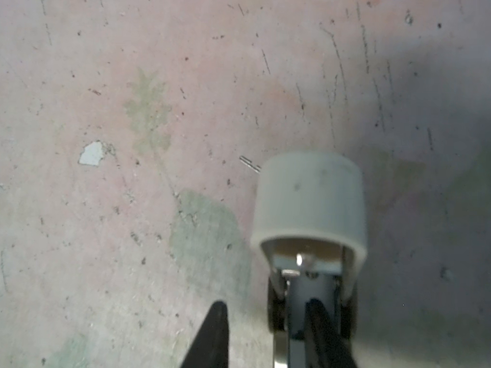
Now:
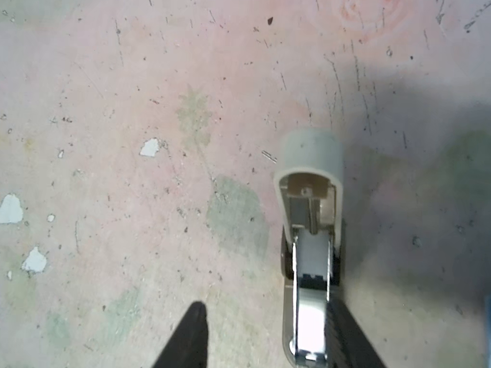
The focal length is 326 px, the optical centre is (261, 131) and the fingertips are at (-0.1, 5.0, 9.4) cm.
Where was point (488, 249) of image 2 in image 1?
out of view
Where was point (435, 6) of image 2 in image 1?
out of view
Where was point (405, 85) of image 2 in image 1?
[430, 64]
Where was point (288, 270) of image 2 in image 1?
[279, 321]
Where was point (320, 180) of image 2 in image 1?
[326, 241]
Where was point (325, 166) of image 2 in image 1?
[336, 224]
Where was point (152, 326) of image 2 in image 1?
out of view
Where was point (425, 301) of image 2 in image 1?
[456, 350]
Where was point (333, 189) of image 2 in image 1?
[347, 253]
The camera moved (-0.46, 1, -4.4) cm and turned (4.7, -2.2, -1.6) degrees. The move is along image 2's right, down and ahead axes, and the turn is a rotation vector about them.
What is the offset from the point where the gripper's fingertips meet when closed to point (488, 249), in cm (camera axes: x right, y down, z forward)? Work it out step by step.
In image 1: out of view, so can't triangulate
Depth by eye: about 14.6 cm
Right of the camera: about 10.2 cm
Down from the camera: about 4.9 cm
From the fingertips = (right, down, depth) - fingertips = (10.2, 4.9, 14.6) - (-0.1, 5.0, 9.4) = (10.3, -0.1, 5.2) cm
Between the fingers? no
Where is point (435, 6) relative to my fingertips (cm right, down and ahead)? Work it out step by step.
In image 1: out of view, so can't triangulate
Depth by eye: about 16.6 cm
Right of the camera: about 8.9 cm
Down from the camera: about -6.0 cm
From the fingertips = (right, down, depth) - fingertips = (8.9, -6.0, 16.6) - (-0.1, 5.0, 9.4) = (9.0, -11.0, 7.2) cm
Between the fingers? no
